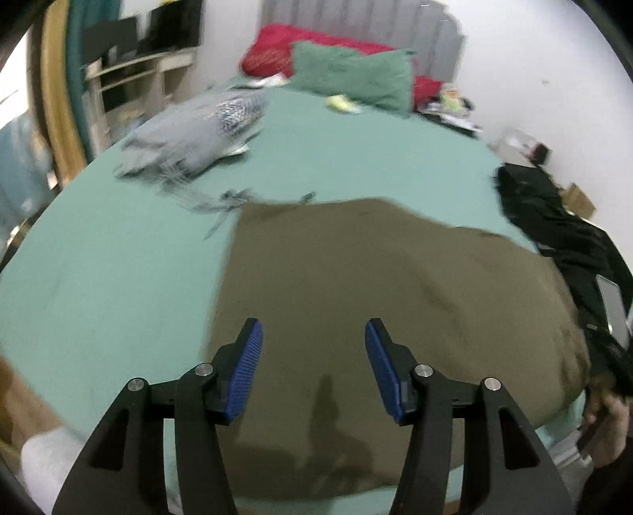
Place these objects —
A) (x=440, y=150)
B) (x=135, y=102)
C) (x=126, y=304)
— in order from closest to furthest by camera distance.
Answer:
(x=126, y=304), (x=440, y=150), (x=135, y=102)

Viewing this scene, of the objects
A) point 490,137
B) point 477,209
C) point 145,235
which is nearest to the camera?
point 145,235

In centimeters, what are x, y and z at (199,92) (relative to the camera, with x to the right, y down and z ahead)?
(-89.8, -131.9, 142.7)

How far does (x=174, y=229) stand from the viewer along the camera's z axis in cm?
30.8

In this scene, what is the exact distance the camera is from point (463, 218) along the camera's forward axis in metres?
0.444

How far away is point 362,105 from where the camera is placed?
91.6 centimetres

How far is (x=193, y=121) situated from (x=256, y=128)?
0.579 feet

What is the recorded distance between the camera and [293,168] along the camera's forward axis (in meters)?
0.452

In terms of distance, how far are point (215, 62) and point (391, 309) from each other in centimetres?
199.7

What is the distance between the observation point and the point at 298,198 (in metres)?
0.391

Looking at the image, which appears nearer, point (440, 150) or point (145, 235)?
point (145, 235)

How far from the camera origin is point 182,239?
0.301m

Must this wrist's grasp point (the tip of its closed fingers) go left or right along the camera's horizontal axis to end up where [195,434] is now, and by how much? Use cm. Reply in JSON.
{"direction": "left", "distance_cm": 3.1}

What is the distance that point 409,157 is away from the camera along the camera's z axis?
599 mm

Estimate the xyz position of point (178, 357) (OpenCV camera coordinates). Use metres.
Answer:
(-0.137, 0.099, 0.204)

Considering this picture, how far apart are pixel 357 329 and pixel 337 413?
8.2cm

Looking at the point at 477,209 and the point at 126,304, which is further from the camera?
the point at 477,209

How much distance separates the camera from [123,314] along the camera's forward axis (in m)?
0.216

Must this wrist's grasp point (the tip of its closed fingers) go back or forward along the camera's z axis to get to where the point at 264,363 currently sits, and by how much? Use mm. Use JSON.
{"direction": "forward", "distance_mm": 69}

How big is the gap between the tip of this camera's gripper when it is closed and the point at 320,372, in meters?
0.091

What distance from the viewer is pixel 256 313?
0.227 meters

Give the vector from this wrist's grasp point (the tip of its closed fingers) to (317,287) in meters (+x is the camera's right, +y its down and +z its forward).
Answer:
(0.004, -0.006, 0.117)

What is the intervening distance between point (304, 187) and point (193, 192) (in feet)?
0.633

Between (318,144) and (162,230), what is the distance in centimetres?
41.2

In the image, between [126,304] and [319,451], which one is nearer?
[319,451]

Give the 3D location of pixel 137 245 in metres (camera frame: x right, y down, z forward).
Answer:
(-0.251, -0.021, 0.281)

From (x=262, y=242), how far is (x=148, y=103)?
1689 millimetres
